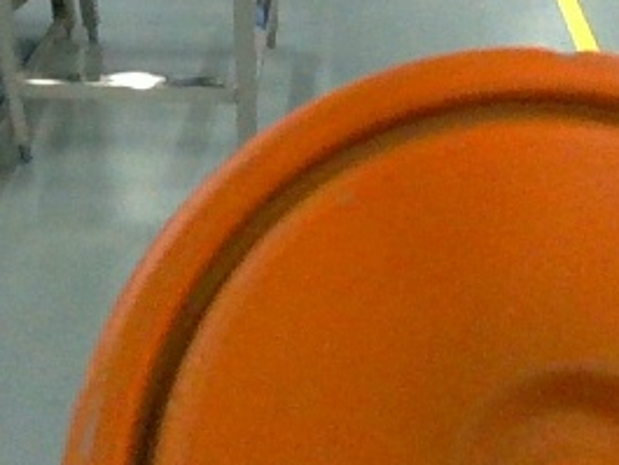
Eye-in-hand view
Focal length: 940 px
Are the camera and the spot at pixel x=246, y=279 separated by more than 4 cm? (Y/N)
Y
Guess how far the orange cap at pixel x=552, y=412 is from the lens. Measure in centimetres.
roughly 8.4 cm
quick q: the spot at pixel x=451, y=197 under 6 cm from the cam? (Y/N)
N
depth from camera for the spot at pixel x=262, y=199
Measure in centimetres.
roughly 8.3 cm
What's the depth of the spot at pixel x=482, y=113 in this frame, in centimetres?
roughly 8.4 cm
What's the straight distance from the spot at pixel x=262, y=199 over to the orange cap at pixel x=552, y=412, in centimetres?
roughly 3.1 cm
